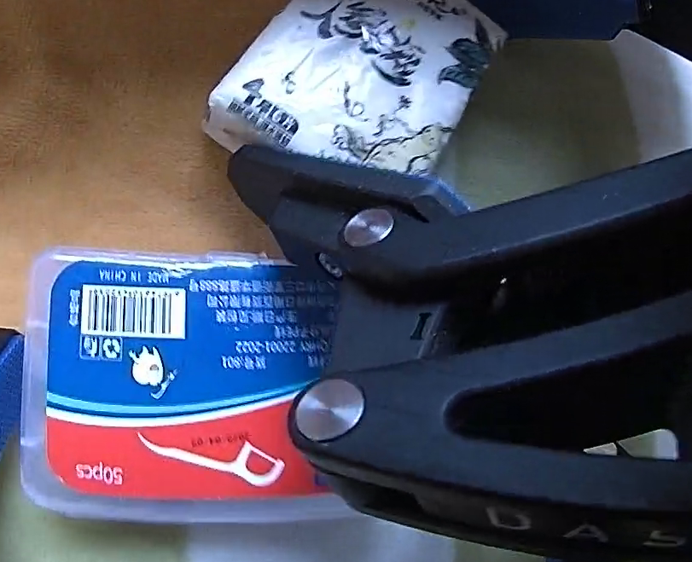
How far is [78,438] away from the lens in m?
0.087

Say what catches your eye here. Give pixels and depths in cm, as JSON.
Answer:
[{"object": "floss-pick box", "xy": [171, 379], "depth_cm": 9.5}]

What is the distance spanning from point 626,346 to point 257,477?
70 mm

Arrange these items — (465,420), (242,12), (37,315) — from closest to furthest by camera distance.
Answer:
(465,420) < (37,315) < (242,12)

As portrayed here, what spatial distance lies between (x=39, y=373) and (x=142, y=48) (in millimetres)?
84

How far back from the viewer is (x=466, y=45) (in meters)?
0.123

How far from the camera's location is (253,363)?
0.332 ft

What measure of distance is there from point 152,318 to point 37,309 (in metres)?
0.025

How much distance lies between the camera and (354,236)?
0.085 metres

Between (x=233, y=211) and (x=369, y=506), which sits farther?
(x=233, y=211)

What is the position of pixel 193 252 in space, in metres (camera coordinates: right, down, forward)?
(-0.035, -0.006, 0.116)

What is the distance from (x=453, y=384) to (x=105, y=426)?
6.4 centimetres

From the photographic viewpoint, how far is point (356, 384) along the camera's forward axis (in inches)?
2.83

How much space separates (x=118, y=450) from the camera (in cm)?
8.9

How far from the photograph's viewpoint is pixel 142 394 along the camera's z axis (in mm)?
93

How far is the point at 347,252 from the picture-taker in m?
0.085

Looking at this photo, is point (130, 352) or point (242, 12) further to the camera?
point (242, 12)

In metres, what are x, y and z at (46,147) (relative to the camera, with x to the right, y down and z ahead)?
(-0.070, -0.031, 0.106)
